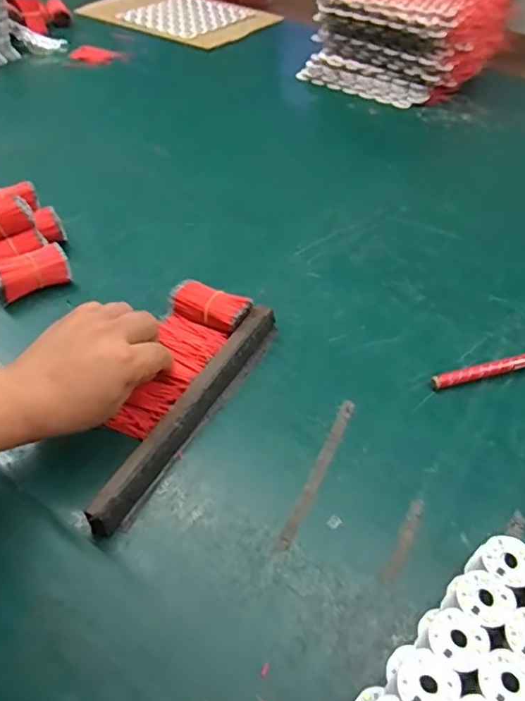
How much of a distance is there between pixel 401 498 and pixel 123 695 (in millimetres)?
215

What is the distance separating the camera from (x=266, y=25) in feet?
3.844

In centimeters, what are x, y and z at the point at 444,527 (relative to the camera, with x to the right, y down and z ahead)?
(12.5, 12.2, 38.6)

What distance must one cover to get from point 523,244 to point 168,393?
43.8 centimetres

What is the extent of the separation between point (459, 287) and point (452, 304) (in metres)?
0.029

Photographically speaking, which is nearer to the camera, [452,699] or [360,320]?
[452,699]

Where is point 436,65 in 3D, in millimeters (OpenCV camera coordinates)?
(274, -448, 874)

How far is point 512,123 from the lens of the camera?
2.849 feet

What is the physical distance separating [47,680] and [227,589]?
4.35 inches

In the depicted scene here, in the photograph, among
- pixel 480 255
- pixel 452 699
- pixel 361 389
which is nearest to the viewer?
pixel 452 699

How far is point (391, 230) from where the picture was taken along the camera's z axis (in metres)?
0.647

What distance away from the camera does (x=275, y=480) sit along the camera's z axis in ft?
1.357

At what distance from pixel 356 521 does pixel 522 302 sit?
31.1cm

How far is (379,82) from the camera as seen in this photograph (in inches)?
36.13

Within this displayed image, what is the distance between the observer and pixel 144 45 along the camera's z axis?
3.547ft

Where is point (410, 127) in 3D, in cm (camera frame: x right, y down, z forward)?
(23.0, -34.7, 86.5)

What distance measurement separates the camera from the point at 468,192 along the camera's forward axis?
70.9 cm

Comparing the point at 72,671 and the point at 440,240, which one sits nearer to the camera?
the point at 72,671

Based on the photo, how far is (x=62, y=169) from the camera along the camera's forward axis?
732mm

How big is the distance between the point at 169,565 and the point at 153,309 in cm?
25.7

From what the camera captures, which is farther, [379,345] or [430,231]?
[430,231]

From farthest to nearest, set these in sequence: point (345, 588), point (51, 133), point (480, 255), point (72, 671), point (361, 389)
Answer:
1. point (51, 133)
2. point (480, 255)
3. point (361, 389)
4. point (345, 588)
5. point (72, 671)

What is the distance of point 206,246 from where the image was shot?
622 mm
